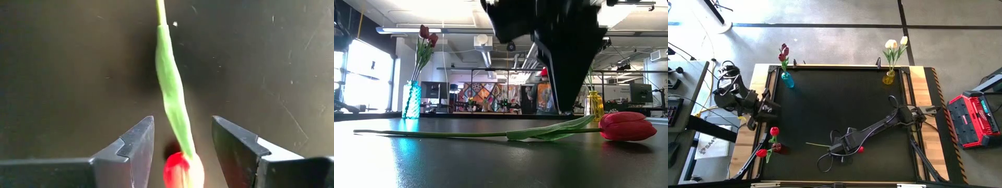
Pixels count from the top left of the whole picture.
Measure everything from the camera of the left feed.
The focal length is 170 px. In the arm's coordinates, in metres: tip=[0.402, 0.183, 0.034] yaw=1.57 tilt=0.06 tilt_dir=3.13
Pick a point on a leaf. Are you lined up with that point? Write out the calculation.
Leaf: at (175, 99)
Going straight down, the gripper lands at: (184, 110)
Error right in the image ≈ -0.007 m
Error up in the image ≈ 0.009 m
Image right, in the arm's axes = (cos(yaw), sin(yaw)) = (cos(1.57), sin(1.57)) = (0.001, 1.000)
Image up, in the arm's axes = (-sin(yaw), cos(yaw)) = (-1.000, 0.001)
Move = error right * image right + error up * image up = -0.007 * (0.001, 1.000) + 0.009 * (-1.000, 0.001) = (-0.009, -0.007) m
New position = tip + move = (0.402, 0.183) + (-0.009, -0.007) = (0.393, 0.176) m
Length of the move = sqrt((-0.009)^2 + (-0.007)^2) = 0.011 m
Lined up (within 0.02 m)? 0.011 < 0.02, so yes
